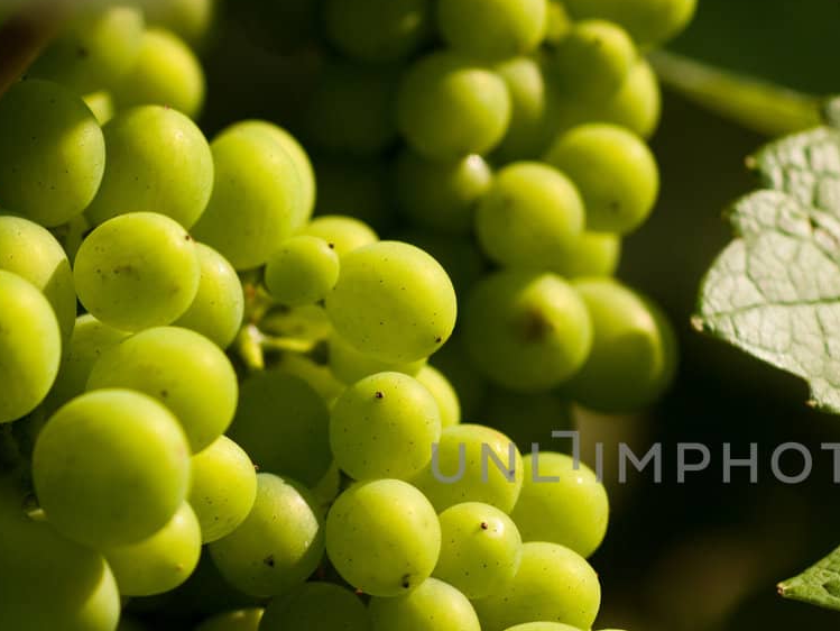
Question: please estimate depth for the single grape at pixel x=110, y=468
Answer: The depth is 17.4 centimeters.

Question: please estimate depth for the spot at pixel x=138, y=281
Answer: The depth is 19.8 centimeters.

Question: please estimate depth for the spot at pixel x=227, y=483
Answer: The depth is 19.9 centimeters.

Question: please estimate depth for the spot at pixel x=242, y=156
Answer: The depth is 22.0 centimeters.

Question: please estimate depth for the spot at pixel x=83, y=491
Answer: The depth is 17.4 centimeters.

